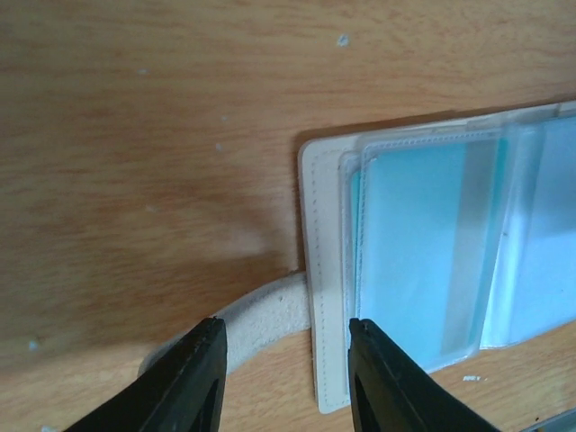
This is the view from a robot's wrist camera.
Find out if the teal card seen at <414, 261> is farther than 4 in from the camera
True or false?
True
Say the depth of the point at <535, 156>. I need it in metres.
It's about 0.124 m away.
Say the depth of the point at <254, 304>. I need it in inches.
The point at <254, 304> sits about 4.2 in away.
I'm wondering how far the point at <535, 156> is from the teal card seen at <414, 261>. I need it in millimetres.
That's roughly 58 mm.
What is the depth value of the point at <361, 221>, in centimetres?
10.9 cm.
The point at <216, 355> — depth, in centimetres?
Estimated at 8.9 cm.
